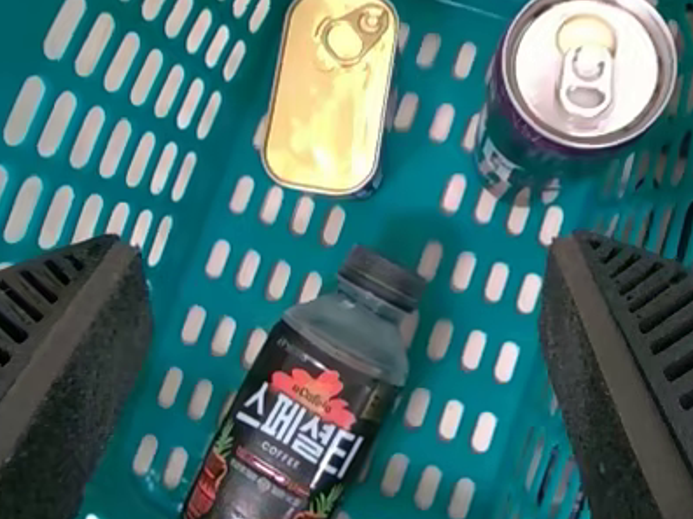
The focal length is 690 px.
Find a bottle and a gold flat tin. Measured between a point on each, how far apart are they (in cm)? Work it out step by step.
Bottle: pixel (293, 439), depth ≈ 28.6 cm
Gold flat tin: pixel (331, 93), depth ≈ 32.6 cm
Gap in the image plane ≈ 15.1 cm
Depth gap = 32.6 - 28.6 = 4.0 cm
Total distance = √(gap in the image plane² + depth gap²) = √(15.1² + 4.0²) = 15.6 cm
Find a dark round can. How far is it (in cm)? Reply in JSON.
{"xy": [590, 69], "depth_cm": 21.5}
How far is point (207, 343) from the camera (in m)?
0.367
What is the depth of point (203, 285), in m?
0.371
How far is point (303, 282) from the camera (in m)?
0.367
